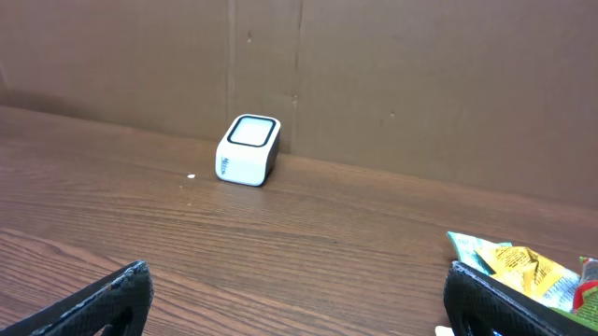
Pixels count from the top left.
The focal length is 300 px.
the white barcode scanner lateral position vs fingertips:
left: 8.5 cm
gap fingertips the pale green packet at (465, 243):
33.9 cm
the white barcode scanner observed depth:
51.9 cm
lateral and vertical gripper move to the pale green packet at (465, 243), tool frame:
right: 20.1 cm and down: 16.1 cm
